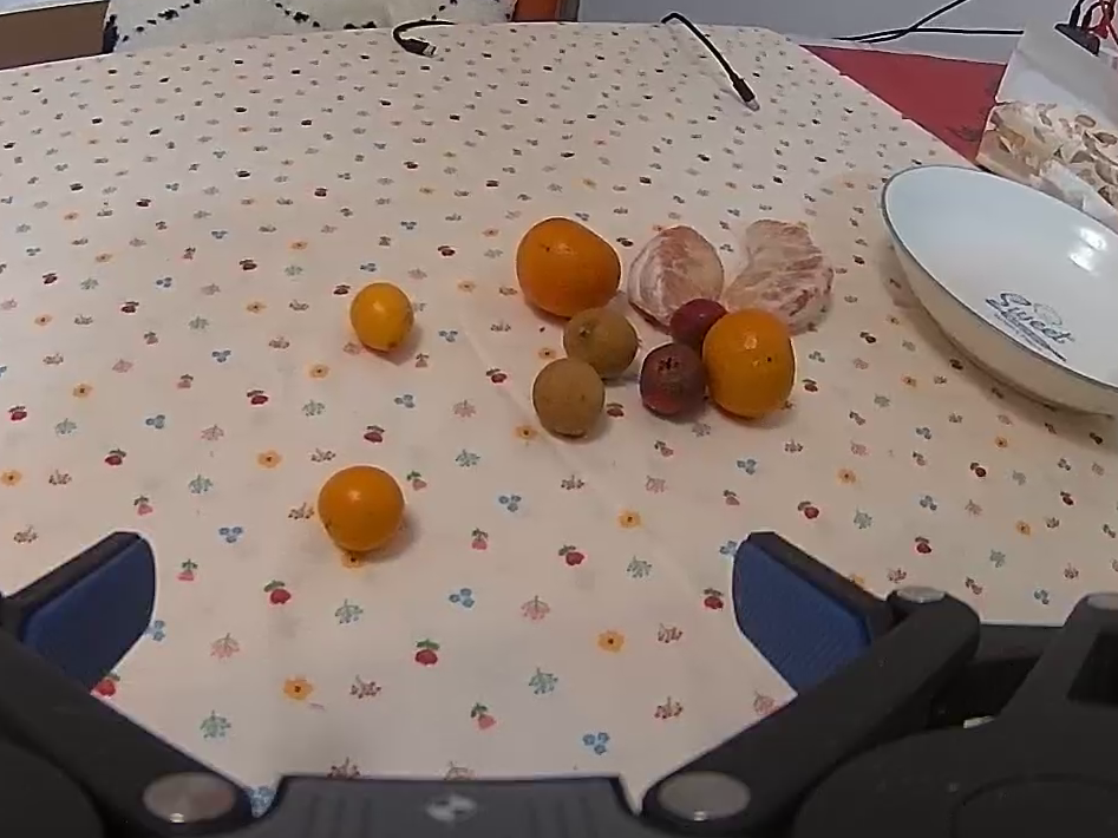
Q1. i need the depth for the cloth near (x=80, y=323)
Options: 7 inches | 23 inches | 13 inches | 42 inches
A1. 13 inches

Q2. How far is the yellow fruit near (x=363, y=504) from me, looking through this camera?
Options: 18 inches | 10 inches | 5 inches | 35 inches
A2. 10 inches

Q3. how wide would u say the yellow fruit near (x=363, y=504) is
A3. 1 inch.

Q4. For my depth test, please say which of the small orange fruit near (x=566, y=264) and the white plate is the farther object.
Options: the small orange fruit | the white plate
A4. the white plate

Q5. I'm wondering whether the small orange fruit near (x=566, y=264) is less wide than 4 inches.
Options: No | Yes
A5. Yes

